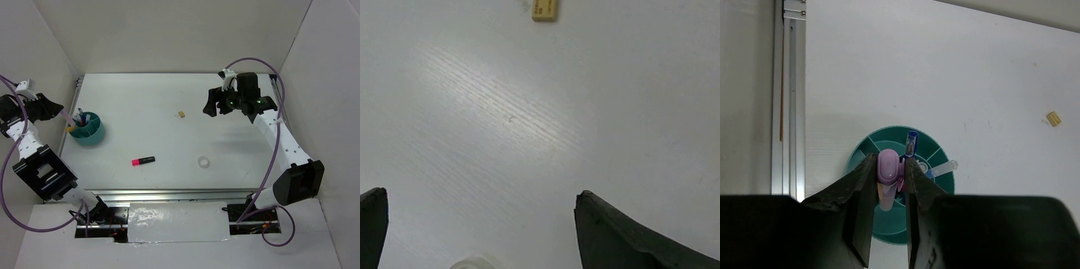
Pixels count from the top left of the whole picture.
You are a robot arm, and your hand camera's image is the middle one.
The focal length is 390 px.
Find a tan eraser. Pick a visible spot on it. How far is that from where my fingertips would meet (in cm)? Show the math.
Where the fingertips would meet: at (479, 197), depth ≈ 14.9 cm
Tan eraser: at (545, 3), depth ≈ 37.8 cm
Forward = object depth − fingertip depth = 37.8 − 14.9 = 22.9 cm
Right of the fingertips ≈ 5.5 cm
Down from the fingertips ≈ -16.1 cm
Total distance = √(forward² + right² + down²) = √(22.9² + 5.5² + (-16.1)²) = 28.5 cm
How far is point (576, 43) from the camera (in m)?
0.38
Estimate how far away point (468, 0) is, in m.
0.41
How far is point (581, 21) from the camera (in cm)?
37.8
